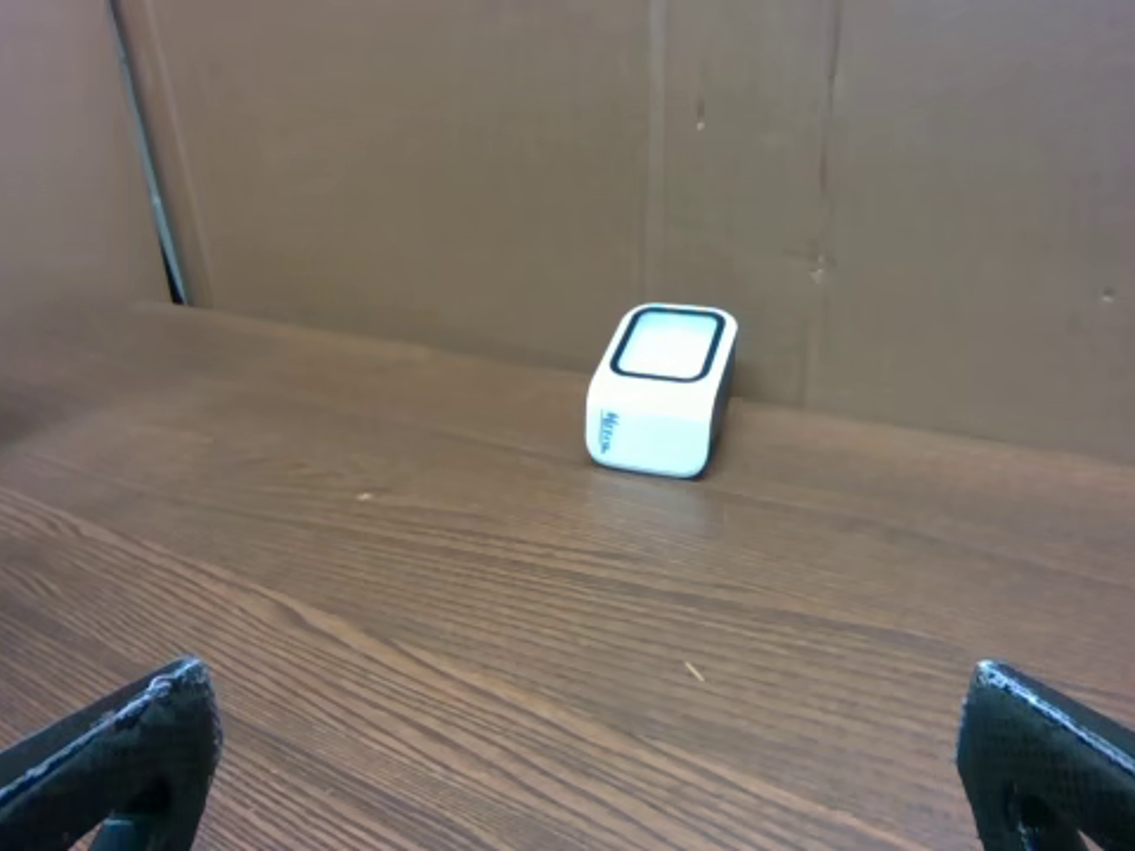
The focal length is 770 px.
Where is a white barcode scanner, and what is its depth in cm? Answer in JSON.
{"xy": [656, 400], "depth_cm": 52.1}
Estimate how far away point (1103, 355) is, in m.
0.525
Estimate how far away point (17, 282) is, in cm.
93.4
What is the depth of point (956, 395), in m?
0.583
